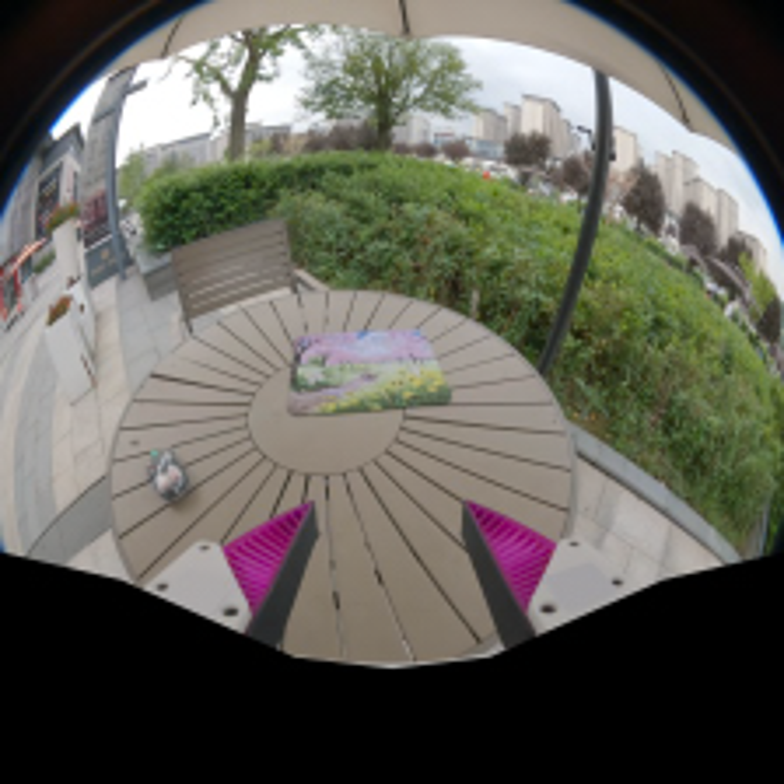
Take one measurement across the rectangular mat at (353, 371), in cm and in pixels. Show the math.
True span ≈ 26.5 cm
Endpoints: (292, 371), (439, 371)
Apparent span = 439 − 292 = 147 px
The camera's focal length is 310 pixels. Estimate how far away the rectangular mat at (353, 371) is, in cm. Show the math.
Distance = focal length × true span / apparent span = 310 × 26.5 / 147 = 55.9 cm
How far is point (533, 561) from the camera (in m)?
0.091
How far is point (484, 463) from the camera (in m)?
0.416
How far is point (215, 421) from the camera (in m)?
0.432
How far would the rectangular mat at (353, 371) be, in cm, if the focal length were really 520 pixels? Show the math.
Distance = focal length × true span / apparent span = 520 × 26.5 / 147 = 93.7 cm
